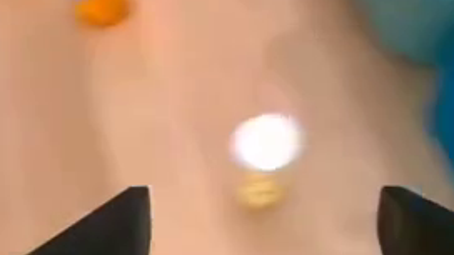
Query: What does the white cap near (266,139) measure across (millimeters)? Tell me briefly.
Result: Roughly 29 millimetres.
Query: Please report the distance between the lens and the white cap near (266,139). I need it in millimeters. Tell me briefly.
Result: The camera is 233 millimetres from the white cap near (266,139).
